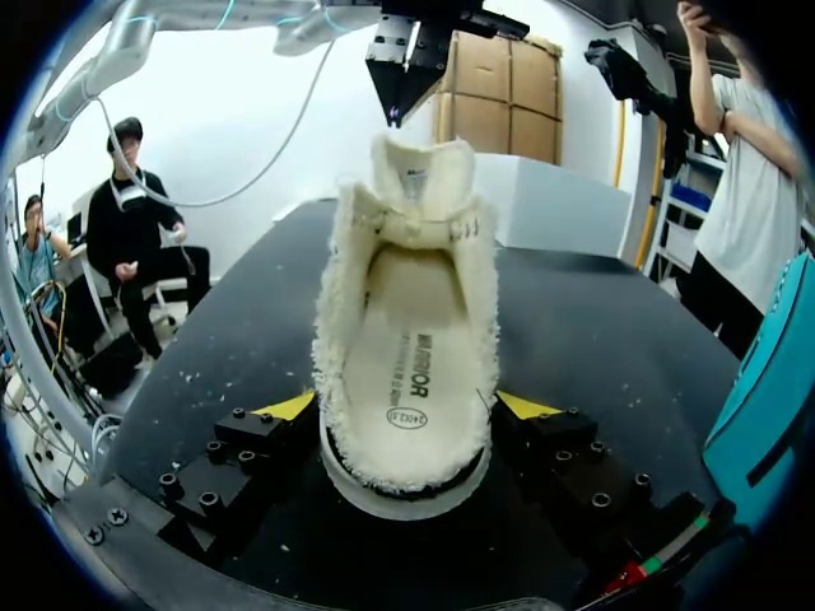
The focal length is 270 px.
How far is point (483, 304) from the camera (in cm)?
11.5
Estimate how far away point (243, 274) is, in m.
0.271
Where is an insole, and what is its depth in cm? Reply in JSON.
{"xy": [411, 369], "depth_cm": 13.1}
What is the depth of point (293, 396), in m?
0.136
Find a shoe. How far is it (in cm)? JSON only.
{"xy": [405, 344], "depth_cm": 14.4}
